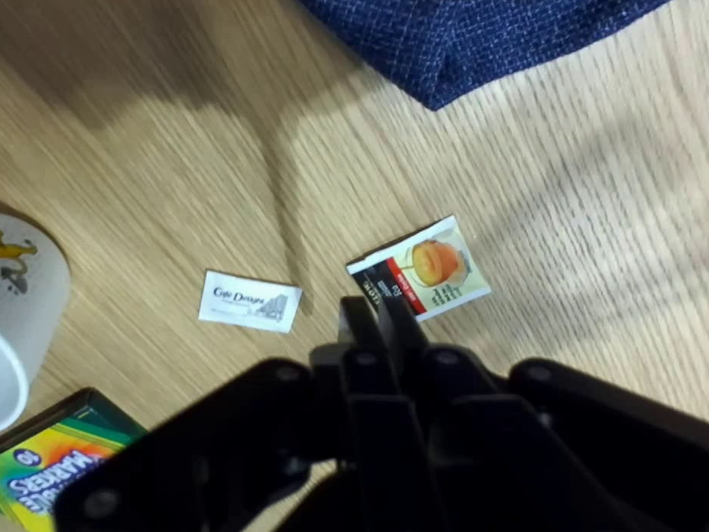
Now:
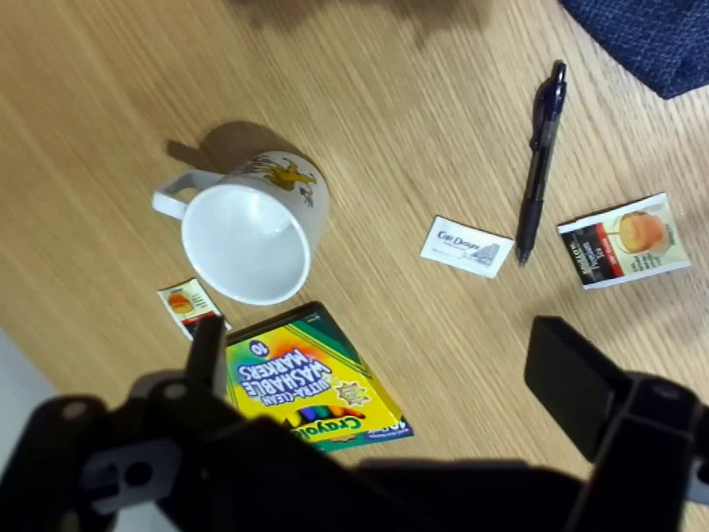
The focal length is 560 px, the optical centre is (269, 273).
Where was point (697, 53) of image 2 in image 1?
[461, 51]
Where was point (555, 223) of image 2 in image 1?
[344, 262]
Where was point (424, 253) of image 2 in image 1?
[203, 315]
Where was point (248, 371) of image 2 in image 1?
[22, 484]
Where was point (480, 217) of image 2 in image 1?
[258, 265]
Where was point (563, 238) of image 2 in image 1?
[355, 278]
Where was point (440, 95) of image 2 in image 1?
[175, 122]
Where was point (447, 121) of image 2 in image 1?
[191, 154]
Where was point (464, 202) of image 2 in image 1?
[236, 250]
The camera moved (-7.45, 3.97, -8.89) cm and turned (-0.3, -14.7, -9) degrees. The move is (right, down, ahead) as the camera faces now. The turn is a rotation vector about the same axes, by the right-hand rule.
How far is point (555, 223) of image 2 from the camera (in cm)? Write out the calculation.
Same point in image 1: (344, 262)
Lens distortion: small
Corrected for the turn = (344, 262) rotated by (0.3, 14.7, 9) degrees = (500, 283)
Disparity in y = 283 - 223 = 60 px
Pixels from centre = 283 - 273 = 10 px
Depth = (focal length * move down - pixels from centre * move ahead) / disparity = (560 * 3.97 - 10 * (-8.89)) / 60 = (2223.2 - (-88.9)) / 60 = 2312.1 / 60 = 38.5 cm
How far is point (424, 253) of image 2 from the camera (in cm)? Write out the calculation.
Same point in image 1: (203, 315)
Lens distortion: small
Corrected for the turn = (203, 315) rotated by (0.3, 14.7, 9) degrees = (341, 313)
Disparity in x = 341 - 424 = -83 px
Pixels from centre = 341 - 269 = 72 px
Depth = (focal length * move right - pixels from centre * move ahead) / disparity = (560 * (-7.45) - 72 * (-8.89)) / (-83) = (-4172 - (-640.08)) / (-83) = -3531.92 / (-83) = 42.6 cm
